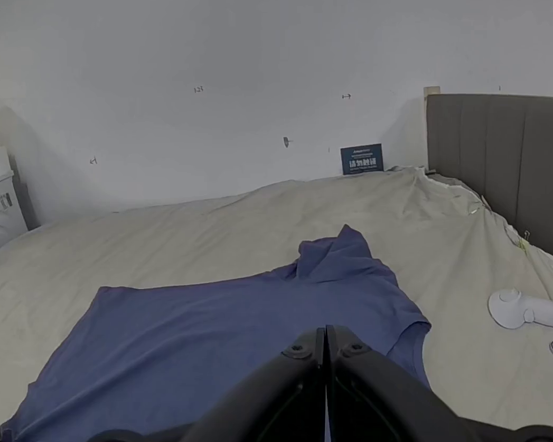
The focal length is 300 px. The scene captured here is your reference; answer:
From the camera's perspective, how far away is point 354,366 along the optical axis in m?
0.08

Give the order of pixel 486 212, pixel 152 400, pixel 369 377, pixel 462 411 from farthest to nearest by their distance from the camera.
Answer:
pixel 486 212 → pixel 152 400 → pixel 462 411 → pixel 369 377

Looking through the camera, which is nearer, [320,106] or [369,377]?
[369,377]

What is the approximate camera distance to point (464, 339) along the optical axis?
33.9cm

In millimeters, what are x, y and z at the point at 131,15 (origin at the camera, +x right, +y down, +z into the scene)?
(-704, -894, 1064)

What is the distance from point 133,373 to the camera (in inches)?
16.42

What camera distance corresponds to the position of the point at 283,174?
1.28m

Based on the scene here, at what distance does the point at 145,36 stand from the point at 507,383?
157.7cm

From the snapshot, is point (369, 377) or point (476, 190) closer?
point (369, 377)

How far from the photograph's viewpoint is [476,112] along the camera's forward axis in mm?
626

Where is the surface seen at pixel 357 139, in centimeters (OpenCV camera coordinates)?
(33.3, -34.3, 119.0)

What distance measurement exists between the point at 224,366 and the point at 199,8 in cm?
128.7

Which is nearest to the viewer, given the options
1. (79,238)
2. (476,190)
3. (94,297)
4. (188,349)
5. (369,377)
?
(369,377)

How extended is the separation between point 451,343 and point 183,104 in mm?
1265

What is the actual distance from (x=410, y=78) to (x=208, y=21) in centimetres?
88.7

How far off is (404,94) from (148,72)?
1121 millimetres

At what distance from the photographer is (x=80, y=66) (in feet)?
3.83

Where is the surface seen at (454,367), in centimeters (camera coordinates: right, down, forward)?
(21.7, 19.4, 30.8)

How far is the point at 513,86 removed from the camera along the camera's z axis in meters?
1.00

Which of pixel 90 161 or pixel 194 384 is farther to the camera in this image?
pixel 90 161

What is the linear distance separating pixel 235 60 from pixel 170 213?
0.66m

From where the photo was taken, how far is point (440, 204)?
0.72 meters

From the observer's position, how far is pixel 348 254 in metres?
0.56
